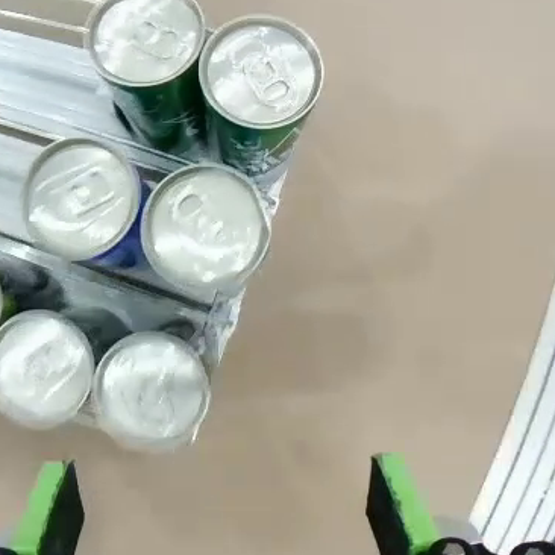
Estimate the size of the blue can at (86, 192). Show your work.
Physical size ≈ 5.1 cm
Edges: (82, 261), (90, 140)
Size in pixels = √((90 − 82)² + (261 − 140)²) = 121 px
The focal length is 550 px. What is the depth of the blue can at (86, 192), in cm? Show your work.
Depth = focal length × physical size ÷ size in pixels = 550 × 5.1 ÷ 121 = 23.2 cm
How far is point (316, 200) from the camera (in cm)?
35.9
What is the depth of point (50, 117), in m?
0.350
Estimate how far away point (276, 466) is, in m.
0.365
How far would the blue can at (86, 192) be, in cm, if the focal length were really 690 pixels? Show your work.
Depth = focal length × physical size ÷ size in pixels = 690 × 5.1 ÷ 121 = 29.1 cm
